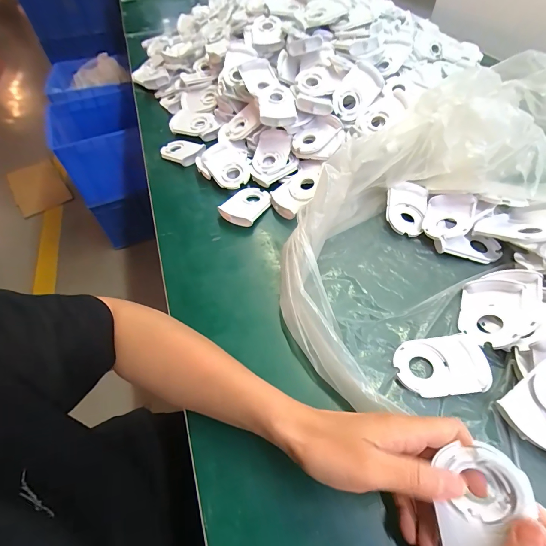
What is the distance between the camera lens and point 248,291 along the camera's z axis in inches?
15.04

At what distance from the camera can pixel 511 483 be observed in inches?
7.55

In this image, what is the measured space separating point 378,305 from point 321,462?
20.1cm

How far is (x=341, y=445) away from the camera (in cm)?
20.9

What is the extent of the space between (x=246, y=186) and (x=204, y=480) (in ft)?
1.26

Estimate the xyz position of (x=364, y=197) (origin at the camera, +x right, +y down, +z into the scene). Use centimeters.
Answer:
(13.7, -11.3, 46.5)

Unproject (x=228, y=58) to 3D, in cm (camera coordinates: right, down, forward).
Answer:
(-7.9, -37.8, 54.7)

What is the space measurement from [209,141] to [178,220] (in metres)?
0.21

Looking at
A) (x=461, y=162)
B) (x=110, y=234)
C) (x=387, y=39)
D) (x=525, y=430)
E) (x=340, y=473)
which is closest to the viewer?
(x=340, y=473)

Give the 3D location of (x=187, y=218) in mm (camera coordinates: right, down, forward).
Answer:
(-124, -79, 449)

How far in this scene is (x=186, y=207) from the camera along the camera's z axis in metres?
0.46

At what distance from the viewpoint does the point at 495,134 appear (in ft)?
1.18

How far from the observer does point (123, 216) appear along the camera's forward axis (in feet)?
4.49

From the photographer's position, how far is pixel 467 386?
0.976 feet

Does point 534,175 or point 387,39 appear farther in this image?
point 387,39

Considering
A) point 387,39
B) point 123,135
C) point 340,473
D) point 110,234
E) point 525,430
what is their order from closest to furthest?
point 340,473 < point 525,430 < point 387,39 < point 123,135 < point 110,234

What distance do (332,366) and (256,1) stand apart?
0.81 meters

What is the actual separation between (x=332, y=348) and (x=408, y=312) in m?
0.12

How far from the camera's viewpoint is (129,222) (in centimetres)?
140.6

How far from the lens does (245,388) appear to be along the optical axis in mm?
253

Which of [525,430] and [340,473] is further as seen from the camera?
[525,430]

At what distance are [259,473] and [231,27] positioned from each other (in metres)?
0.83

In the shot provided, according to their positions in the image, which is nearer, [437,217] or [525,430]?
[525,430]
